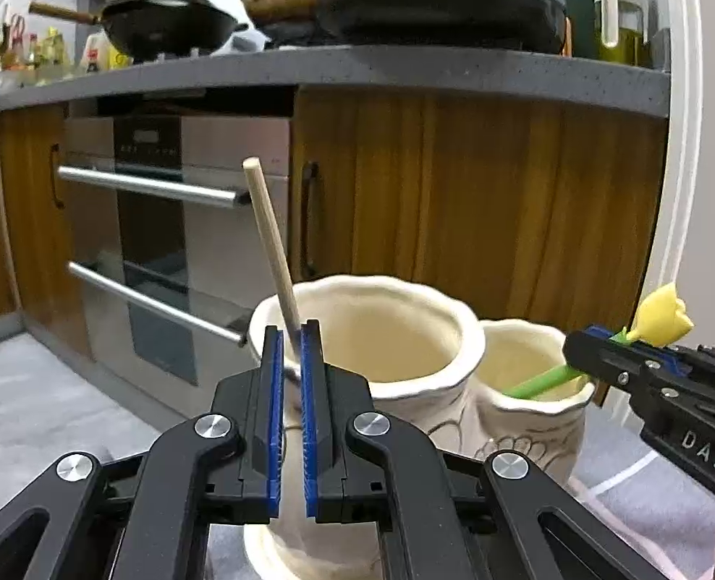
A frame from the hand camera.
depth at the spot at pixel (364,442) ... 81 millimeters
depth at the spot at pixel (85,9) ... 1223 millimeters
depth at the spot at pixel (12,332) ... 1153 millimeters
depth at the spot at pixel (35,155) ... 838 millimeters
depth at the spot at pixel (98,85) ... 626 millimeters
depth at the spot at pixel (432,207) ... 493 millimeters
